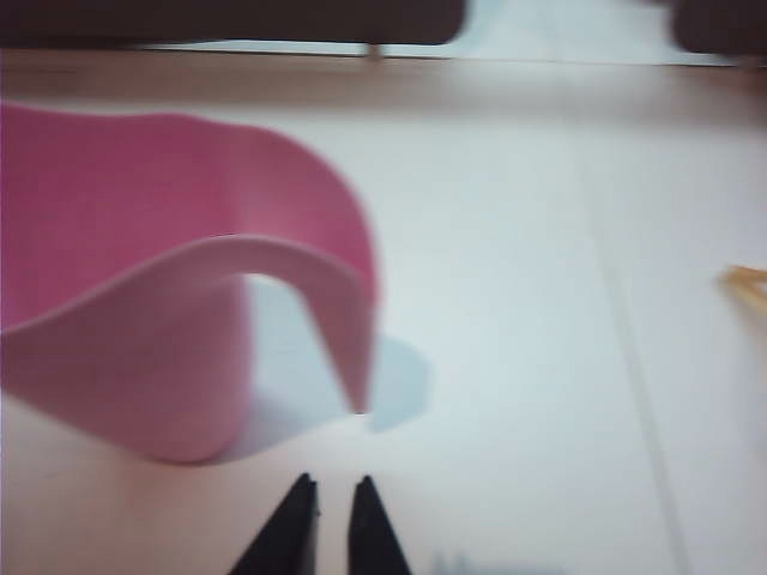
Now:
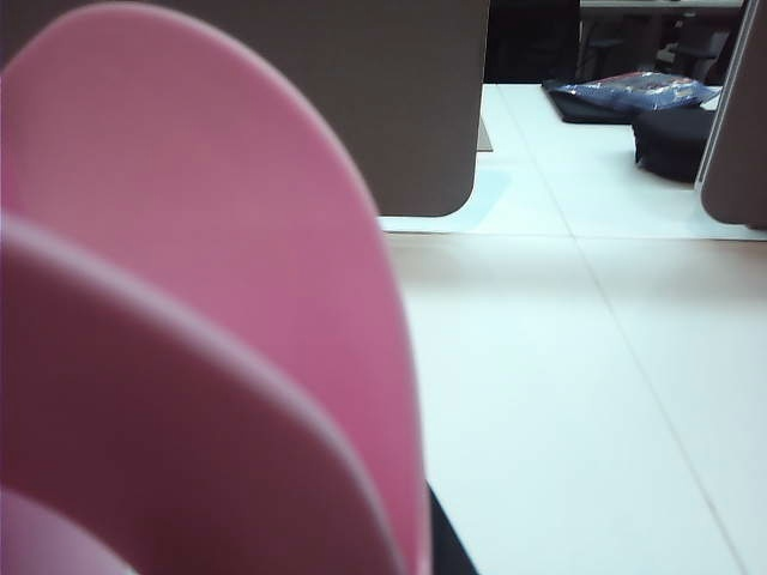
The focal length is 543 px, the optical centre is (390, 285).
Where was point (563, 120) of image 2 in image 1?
out of view
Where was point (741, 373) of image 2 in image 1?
[659, 185]
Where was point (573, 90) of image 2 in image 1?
out of view
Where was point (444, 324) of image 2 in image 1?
[441, 148]
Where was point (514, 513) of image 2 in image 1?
[478, 280]
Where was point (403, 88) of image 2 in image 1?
out of view
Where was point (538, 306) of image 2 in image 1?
[518, 131]
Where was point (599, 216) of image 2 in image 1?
[587, 38]
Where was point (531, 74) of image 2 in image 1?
out of view
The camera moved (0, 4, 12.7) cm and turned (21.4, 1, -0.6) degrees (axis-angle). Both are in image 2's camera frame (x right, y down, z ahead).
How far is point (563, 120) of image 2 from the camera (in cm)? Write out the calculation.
Match in image 1: out of view, so can't triangulate
Depth ≈ 88.8 cm
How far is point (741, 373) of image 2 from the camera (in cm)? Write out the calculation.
Match in image 1: (659, 185)
Lens distortion: small
With the camera's turn undone = (659, 185) rotated by (-21.4, -1, 0.6) degrees = (648, 393)
Disparity in x = 648 - 741 = -93 px
Pixels from centre = 648 - 390 = 258 px
Depth = (focal length * move right - pixels from centre * move ahead) / disparity = (543 * 0 - 258 * 12.7) / (-93) = (0 - 3276.6) / (-93) = -3276.6 / (-93) = 35.2 cm
